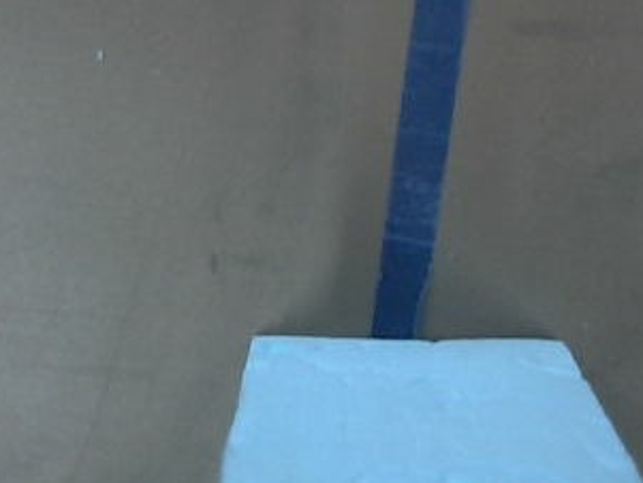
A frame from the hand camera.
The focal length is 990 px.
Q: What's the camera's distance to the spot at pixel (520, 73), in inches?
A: 7.1 in
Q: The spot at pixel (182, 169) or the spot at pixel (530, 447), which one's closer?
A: the spot at pixel (530, 447)
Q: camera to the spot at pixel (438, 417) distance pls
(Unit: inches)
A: 6.2 in
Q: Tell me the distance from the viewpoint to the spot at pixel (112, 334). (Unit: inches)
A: 7.7 in
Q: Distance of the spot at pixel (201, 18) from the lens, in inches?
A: 7.1 in
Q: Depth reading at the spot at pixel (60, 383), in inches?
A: 7.9 in
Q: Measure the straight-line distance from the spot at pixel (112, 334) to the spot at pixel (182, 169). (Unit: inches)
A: 1.4 in
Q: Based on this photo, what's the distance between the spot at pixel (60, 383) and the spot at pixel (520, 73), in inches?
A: 4.2 in
